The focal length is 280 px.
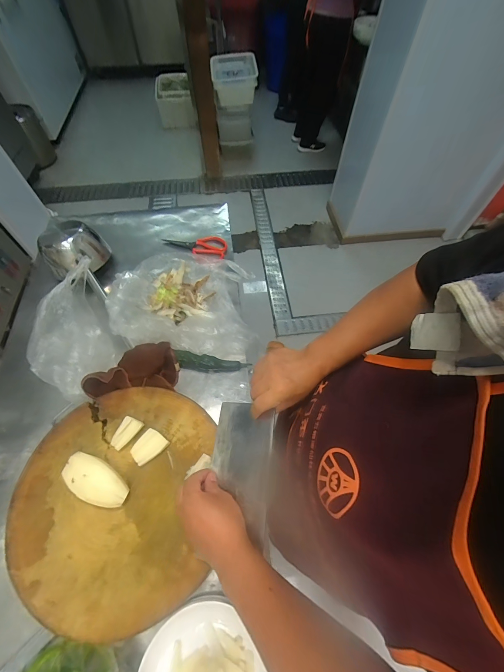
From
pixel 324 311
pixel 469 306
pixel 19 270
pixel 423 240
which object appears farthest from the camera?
pixel 324 311

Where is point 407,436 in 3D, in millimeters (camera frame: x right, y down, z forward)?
(141, 91, 256)

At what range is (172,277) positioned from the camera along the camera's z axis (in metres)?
0.797

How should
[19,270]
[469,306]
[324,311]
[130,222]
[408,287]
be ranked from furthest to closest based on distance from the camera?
[324,311]
[19,270]
[130,222]
[408,287]
[469,306]

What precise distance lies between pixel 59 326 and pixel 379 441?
701 mm

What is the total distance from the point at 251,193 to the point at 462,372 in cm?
230.3

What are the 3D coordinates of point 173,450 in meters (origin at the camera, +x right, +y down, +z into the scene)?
(-0.143, 0.208, 0.514)

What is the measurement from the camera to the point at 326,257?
84.48 inches

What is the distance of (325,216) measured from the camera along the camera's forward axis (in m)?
2.521

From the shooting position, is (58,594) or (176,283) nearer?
(58,594)

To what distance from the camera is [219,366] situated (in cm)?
66.4

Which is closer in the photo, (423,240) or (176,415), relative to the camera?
(176,415)

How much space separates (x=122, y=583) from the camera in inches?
16.66

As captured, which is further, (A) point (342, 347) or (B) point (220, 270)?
(B) point (220, 270)

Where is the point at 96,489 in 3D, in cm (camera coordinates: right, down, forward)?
(-24.9, 24.6, 45.3)

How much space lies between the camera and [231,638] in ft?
1.425

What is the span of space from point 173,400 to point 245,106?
2313mm

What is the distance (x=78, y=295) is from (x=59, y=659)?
2.195ft

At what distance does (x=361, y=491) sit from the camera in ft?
0.910

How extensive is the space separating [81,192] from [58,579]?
101.14 inches

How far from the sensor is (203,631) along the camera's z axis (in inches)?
17.07

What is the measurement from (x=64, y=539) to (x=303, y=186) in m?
2.426

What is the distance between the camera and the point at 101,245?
0.830 metres
